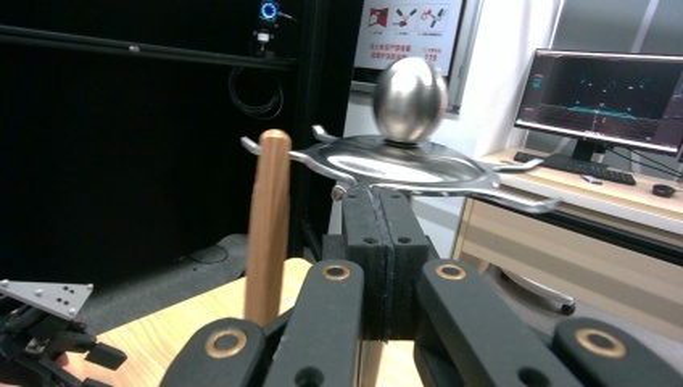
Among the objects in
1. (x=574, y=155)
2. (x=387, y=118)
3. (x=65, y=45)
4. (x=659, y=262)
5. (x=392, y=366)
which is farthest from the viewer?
(x=574, y=155)

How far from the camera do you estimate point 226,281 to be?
66.06 inches

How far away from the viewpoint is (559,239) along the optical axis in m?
1.290

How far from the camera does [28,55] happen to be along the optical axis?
1.020 m

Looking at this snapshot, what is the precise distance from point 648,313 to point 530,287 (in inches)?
24.81

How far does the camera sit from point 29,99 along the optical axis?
3.465 feet

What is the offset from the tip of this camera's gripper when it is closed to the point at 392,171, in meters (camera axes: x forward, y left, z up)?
(0.017, -0.010, 0.015)

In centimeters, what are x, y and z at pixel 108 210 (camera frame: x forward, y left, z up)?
(133.8, 89.3, -6.6)

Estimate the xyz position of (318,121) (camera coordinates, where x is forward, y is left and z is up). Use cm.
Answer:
(160.5, 10.4, 32.7)

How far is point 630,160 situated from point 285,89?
1.556 meters

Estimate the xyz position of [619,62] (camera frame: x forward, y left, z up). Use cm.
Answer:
(136.4, -109.4, 51.5)

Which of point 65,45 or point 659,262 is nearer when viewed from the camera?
point 65,45

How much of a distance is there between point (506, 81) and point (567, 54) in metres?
0.303

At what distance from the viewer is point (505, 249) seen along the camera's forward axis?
1.433 meters

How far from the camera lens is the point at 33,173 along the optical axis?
1.126 meters

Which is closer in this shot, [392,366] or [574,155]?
[392,366]

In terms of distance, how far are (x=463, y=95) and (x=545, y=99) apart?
451mm

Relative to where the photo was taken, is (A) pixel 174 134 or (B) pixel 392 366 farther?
(A) pixel 174 134

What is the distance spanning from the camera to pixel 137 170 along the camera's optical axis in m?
1.359

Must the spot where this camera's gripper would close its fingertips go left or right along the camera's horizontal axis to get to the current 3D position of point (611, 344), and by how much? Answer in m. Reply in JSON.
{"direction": "right", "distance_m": 0.032}

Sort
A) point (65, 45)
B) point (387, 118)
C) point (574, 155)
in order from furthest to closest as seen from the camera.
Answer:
point (574, 155)
point (65, 45)
point (387, 118)

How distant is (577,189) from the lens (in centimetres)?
120.2

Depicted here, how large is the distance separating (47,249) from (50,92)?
0.551 meters

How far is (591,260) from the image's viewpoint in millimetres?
1232

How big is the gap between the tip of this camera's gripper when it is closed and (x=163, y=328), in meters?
0.588

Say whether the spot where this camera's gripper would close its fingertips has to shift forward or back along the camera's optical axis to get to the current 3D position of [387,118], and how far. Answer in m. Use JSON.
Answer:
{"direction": "forward", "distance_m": 0.034}

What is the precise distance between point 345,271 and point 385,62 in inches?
65.90
